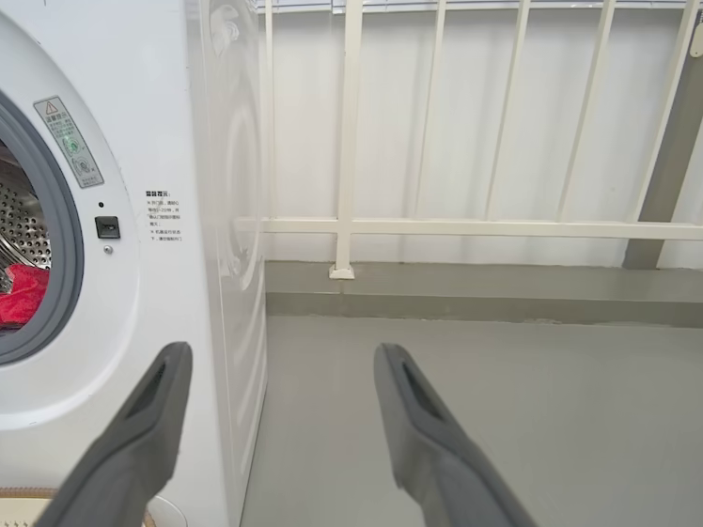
Of pixel (686, 338) and pixel (37, 91), the camera is farther from pixel (686, 338).
Pixel (160, 217) is at a depth of 379 mm.
Looking through the camera, pixel (503, 274) is about 1345 mm away.
Looking at pixel (607, 344) and pixel (691, 150), what sits nearer the lens is pixel (607, 344).
The actual distance between pixel (278, 286) and pixel (607, 344) is close to 768 mm.
The camera is separated from pixel (278, 286) by 1185 mm.
